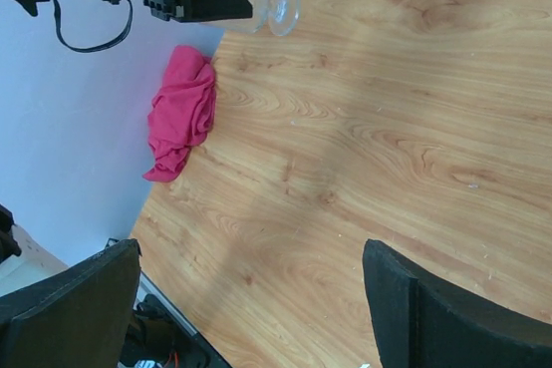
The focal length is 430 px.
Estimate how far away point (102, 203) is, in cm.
88.3
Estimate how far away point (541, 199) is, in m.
0.414
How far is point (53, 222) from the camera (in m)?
0.834
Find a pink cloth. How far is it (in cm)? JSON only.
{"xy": [181, 116], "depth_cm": 80.4}
